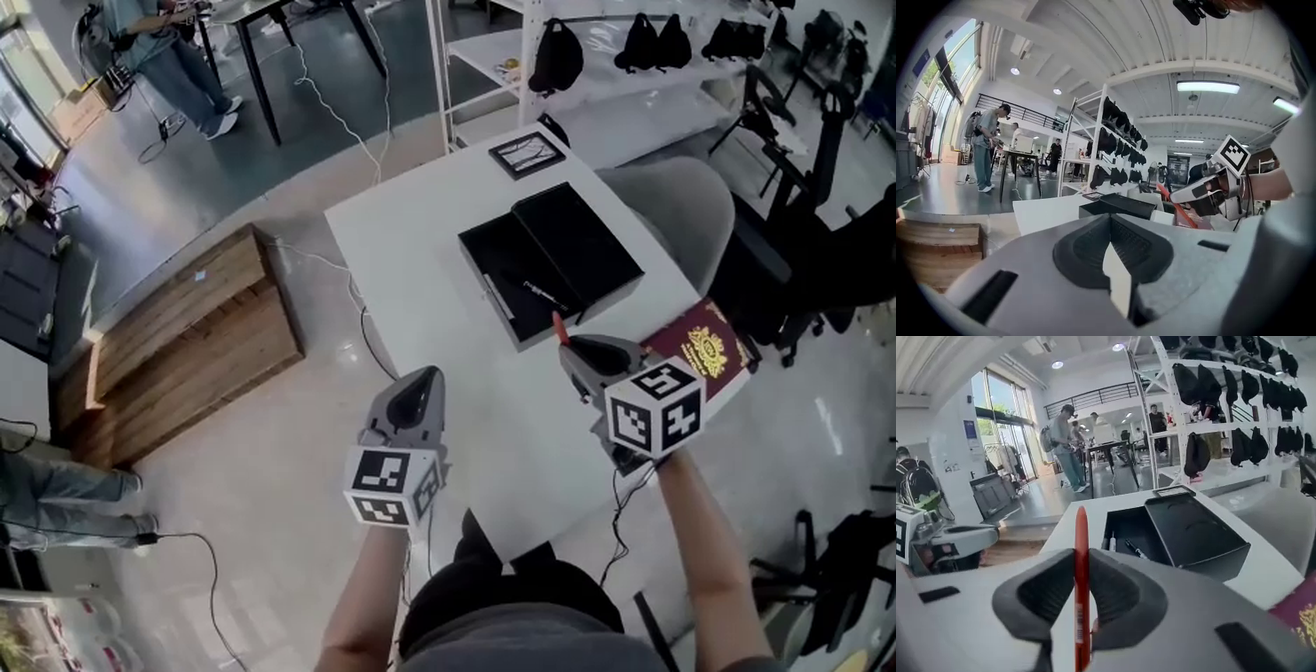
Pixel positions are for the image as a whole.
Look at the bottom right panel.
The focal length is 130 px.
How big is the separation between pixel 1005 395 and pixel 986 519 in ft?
14.667

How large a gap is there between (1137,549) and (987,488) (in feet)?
9.363

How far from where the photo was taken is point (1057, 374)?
3.857 metres

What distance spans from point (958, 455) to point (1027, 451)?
3083 millimetres

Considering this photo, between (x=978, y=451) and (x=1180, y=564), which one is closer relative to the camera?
(x=1180, y=564)

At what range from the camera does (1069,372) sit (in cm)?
388.3

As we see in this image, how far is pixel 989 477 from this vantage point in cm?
202.9

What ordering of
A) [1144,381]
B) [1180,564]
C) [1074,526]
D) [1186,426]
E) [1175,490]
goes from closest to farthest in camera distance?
1. [1180,564]
2. [1074,526]
3. [1175,490]
4. [1186,426]
5. [1144,381]

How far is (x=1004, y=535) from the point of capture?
150.1 cm

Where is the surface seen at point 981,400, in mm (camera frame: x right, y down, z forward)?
(-3382, -2840, 2037)

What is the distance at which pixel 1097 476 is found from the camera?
10.304 ft

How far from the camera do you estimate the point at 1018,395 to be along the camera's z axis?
11.532 feet

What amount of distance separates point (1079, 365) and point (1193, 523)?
686.8 cm

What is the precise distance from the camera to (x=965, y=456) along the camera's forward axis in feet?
5.490

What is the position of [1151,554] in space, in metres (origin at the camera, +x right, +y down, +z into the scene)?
(0.107, 0.117, 0.306)

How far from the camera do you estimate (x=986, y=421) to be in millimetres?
2345

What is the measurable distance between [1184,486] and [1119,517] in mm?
373

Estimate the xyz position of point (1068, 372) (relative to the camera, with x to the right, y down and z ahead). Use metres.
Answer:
(-1.346, -5.546, 3.877)

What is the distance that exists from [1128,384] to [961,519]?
7.008m

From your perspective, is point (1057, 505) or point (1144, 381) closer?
point (1057, 505)

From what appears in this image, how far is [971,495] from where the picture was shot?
5.143 feet

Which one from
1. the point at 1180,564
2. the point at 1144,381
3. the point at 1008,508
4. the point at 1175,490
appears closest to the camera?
the point at 1180,564

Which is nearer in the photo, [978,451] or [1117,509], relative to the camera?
[1117,509]
